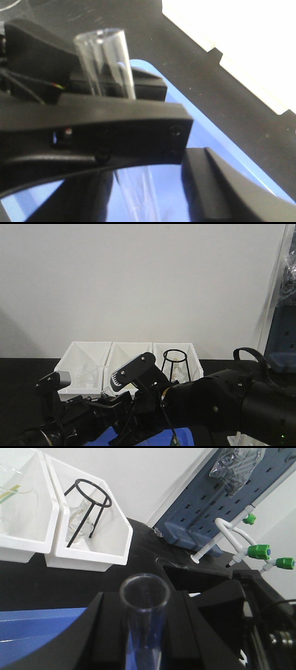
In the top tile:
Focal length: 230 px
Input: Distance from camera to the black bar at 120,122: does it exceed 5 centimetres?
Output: Yes.
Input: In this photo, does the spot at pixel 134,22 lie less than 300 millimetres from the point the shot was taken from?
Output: No.
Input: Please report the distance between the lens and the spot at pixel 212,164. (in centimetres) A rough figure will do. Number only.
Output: 10
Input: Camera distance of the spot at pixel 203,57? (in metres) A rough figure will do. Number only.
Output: 0.42
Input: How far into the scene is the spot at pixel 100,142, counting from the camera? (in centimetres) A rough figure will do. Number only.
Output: 8
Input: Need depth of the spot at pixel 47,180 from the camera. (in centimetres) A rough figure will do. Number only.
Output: 8
